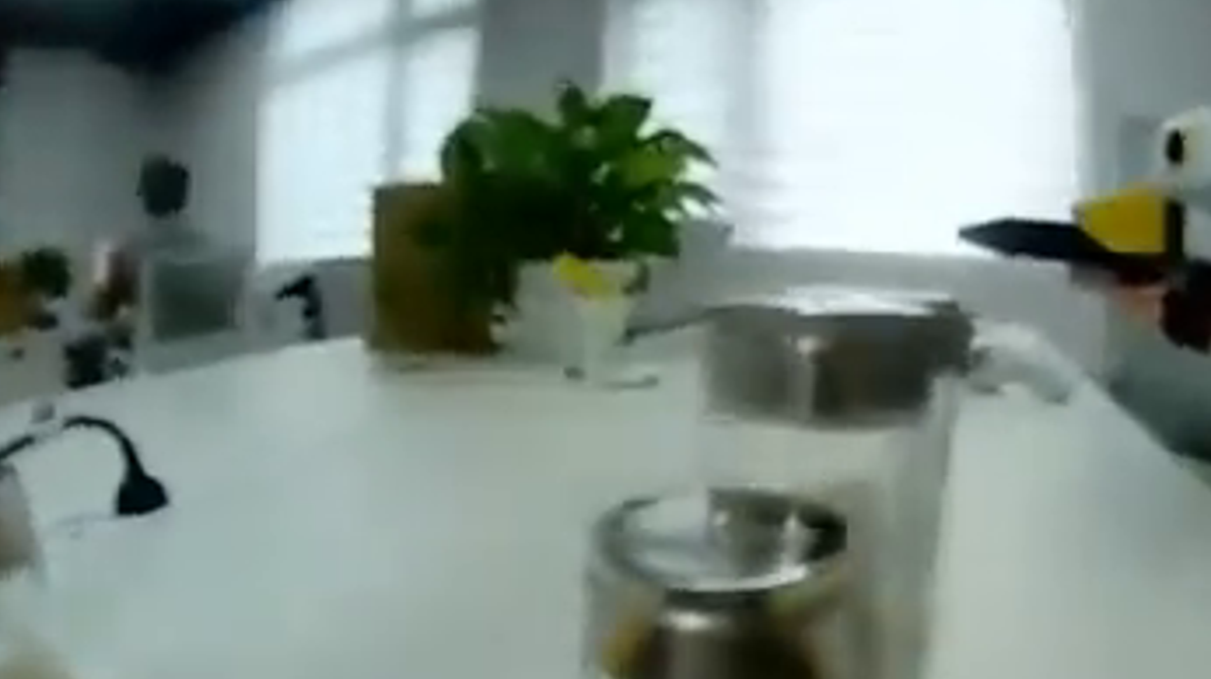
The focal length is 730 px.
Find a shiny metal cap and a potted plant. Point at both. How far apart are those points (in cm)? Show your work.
Shiny metal cap: pixel (831, 358), depth ≈ 15.2 cm
Potted plant: pixel (565, 194), depth ≈ 87.1 cm
Gap in the image plane ≈ 32.5 cm
Depth gap = 87.1 − 15.2 = 71.9 cm
Distance = √(gap in the image plane² + depth gap²) = √(32.5² + 71.9²) = 78.9 cm
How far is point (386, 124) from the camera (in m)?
3.094
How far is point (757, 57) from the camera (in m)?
2.371
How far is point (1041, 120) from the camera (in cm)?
204.0
